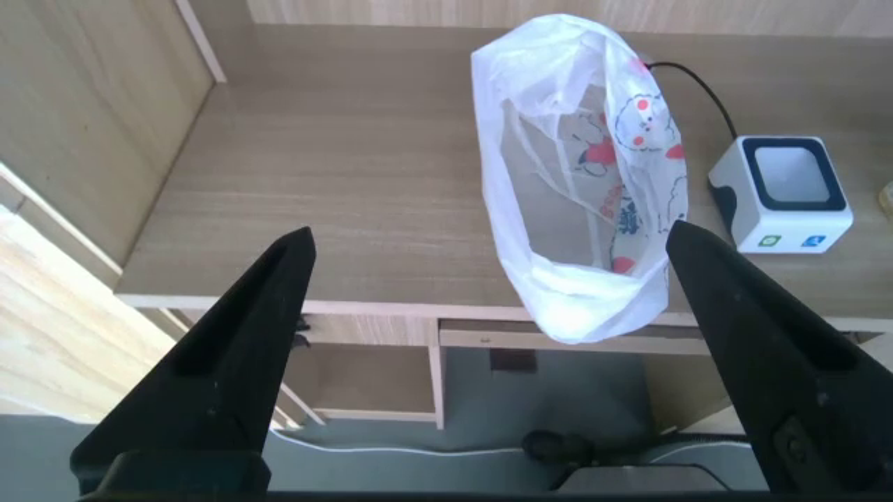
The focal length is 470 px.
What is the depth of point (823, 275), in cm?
47.0
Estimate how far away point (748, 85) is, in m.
0.632
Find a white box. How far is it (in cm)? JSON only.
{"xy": [776, 190], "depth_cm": 45.5}
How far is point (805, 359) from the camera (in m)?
0.080
